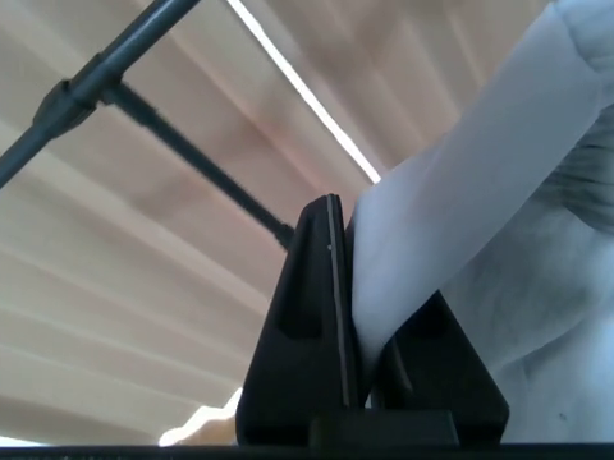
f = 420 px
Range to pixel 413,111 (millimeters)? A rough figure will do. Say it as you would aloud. Seven hundred forty-one millimetres.
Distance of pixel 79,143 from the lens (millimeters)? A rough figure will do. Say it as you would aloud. Six hundred forty-eight millimetres.
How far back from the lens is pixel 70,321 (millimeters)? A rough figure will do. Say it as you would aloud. Nine hundred thirty-six millimetres.
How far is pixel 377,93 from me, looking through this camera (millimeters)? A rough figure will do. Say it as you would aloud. Seven hundred ten millimetres.
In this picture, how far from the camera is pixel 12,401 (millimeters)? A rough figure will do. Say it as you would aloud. One thousand ninety-four millimetres.
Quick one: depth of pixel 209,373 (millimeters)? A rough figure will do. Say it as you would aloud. One thousand two hundred forty-seven millimetres.
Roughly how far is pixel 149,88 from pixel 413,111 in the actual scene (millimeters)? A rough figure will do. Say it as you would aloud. Four hundred forty-three millimetres.
